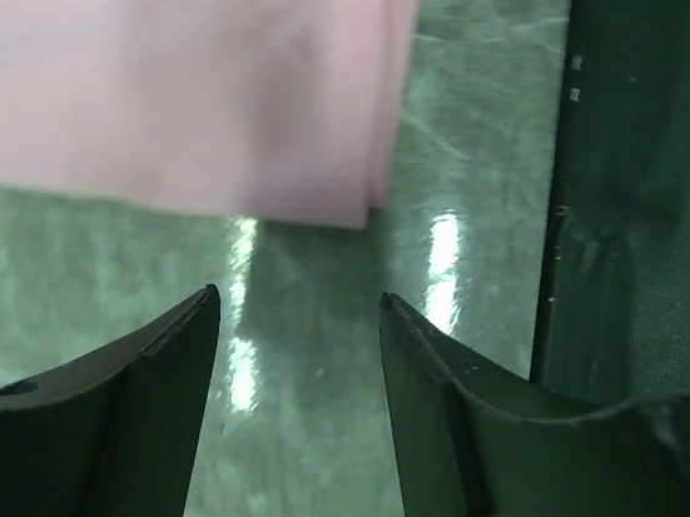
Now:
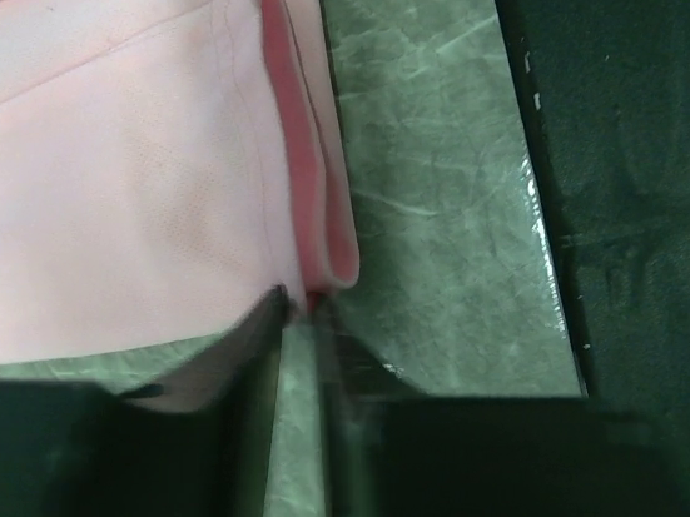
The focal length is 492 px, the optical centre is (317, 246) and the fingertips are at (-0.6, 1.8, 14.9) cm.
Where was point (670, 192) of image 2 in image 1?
[644, 192]
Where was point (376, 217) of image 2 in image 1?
[421, 147]
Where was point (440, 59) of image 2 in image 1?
[513, 36]
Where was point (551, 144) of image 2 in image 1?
[575, 132]
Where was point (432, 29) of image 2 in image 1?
[515, 10]
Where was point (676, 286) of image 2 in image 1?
[627, 265]
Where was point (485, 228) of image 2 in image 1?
[504, 183]
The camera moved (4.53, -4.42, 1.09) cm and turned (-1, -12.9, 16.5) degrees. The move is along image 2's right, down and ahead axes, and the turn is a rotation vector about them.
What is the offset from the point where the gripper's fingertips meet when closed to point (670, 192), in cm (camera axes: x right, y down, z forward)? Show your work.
Match in image 1: (644, 192)
Lens distortion: small
With the camera's turn undone = (644, 192) rotated by (1, 12.9, -16.5) degrees = (796, 44)
Disparity in y = 44 - 192 = -148 px
Pixels from centre = 44 - 246 = -202 px
Depth = (focal length * move down - pixels from centre * move ahead) / disparity = (492 * (-4.42) - (-202) * 1.09) / (-148) = (-2174.64 - (-220.18)) / (-148) = -1954.46 / (-148) = 13.2 cm
Right of the camera = (x - centre x) * depth / focal length = (670 - 317) * 13.2 / 492 = 9.5 cm
Down from the camera = (y - centre y) * depth / focal length = (192 - 246) * 13.2 / 492 = -1.4 cm
From the fingertips = (right, down, depth) - fingertips = (9.5, -1.4, 13.2) - (-0.6, 1.8, 14.9) = (10.1, -3.2, -1.7) cm
Would the fingertips close on that exact spot? no
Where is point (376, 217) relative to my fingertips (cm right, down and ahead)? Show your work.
Match in image 1: (421, 147)
Lens distortion: small
With the camera's turn undone = (421, 147) rotated by (1, 12.9, -16.5) degrees = (506, 87)
Disparity in x = 506 - 376 = 130 px
Pixels from centre = 506 - 317 = 189 px
Depth = (focal length * move right - pixels from centre * move ahead) / disparity = (492 * 4.53 - 189 * 1.09) / 130 = (2228.76 - 206.01) / 130 = 2022.75 / 130 = 15.6 cm
Right of the camera = (x - centre x) * depth / focal length = (376 - 317) * 15.6 / 492 = 1.9 cm
Down from the camera = (y - centre y) * depth / focal length = (217 - 246) * 15.6 / 492 = -0.9 cm
From the fingertips = (right, down, depth) - fingertips = (1.9, -0.9, 15.6) - (-0.6, 1.8, 14.9) = (2.5, -2.7, 0.7) cm
Would the fingertips close on that exact spot? no
